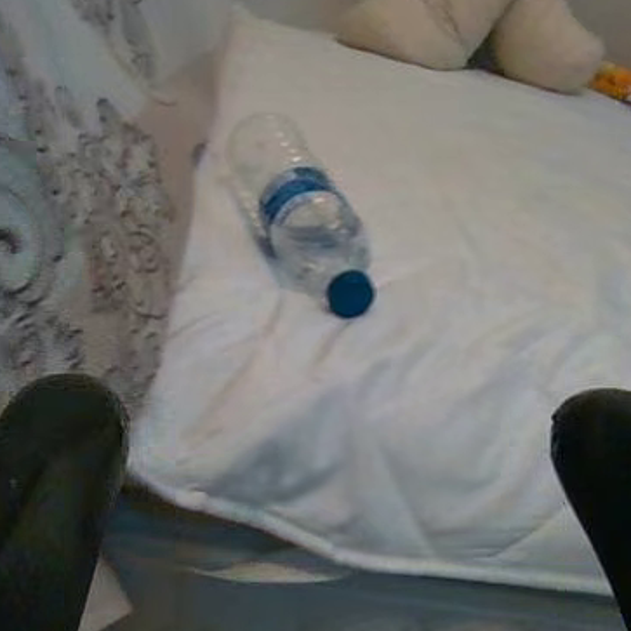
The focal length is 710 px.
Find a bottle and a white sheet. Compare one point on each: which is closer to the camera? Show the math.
Bottle: at (312, 228), depth ≈ 46.1 cm
White sheet: at (558, 251), depth ≈ 61.5 cm
Comparison: 46.1 < 61.5
Closer: bottle
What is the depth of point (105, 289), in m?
0.29
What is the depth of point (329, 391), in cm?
39.3
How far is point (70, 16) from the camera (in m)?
0.31
